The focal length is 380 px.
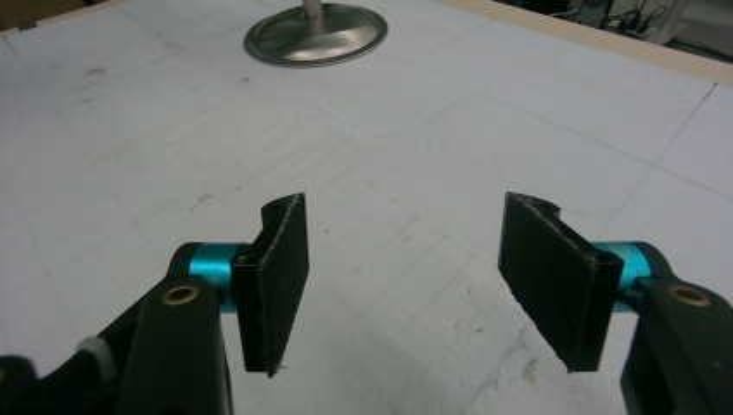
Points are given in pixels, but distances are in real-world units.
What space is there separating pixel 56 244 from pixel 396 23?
0.355 metres

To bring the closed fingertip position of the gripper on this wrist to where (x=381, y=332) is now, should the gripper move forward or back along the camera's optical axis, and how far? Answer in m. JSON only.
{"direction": "forward", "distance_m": 0.056}

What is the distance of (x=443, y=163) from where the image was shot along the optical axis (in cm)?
24.3

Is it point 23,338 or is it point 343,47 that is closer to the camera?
point 23,338

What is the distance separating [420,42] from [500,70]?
8.7 centimetres

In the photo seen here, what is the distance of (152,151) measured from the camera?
0.270 m

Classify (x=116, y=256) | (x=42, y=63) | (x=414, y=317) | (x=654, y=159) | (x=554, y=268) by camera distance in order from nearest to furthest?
(x=554, y=268) → (x=414, y=317) → (x=116, y=256) → (x=654, y=159) → (x=42, y=63)

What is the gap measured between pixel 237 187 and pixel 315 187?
0.165 feet

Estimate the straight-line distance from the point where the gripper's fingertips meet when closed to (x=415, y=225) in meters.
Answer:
0.099

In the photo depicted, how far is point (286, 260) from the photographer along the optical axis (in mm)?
85

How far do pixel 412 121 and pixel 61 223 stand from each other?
236mm

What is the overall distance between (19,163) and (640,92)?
0.463 metres

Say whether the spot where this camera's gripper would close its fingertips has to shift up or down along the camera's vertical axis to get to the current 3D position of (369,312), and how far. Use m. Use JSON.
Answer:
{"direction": "down", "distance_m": 0.043}

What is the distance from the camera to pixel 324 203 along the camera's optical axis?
22.5 cm

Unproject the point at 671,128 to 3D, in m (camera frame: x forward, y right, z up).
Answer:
(0.253, 0.207, 0.053)

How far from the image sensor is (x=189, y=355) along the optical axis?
0.054 metres

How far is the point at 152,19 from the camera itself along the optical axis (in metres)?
0.446

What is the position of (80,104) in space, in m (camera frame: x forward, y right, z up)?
(0.321, -0.246, 0.088)

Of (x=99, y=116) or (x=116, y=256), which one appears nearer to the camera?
(x=116, y=256)

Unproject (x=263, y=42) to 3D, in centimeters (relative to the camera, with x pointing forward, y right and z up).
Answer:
(37.3, -10.2, 16.4)

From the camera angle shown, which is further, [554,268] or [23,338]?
[23,338]

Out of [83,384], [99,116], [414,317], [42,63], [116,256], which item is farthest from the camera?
[42,63]

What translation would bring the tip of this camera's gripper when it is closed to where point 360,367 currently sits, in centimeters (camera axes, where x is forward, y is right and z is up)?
(4.6, -1.1, -6.1)

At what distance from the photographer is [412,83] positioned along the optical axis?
1.023ft

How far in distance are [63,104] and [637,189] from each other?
1.445ft

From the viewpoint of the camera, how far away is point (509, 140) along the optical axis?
255 mm

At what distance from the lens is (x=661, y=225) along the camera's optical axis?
0.652ft
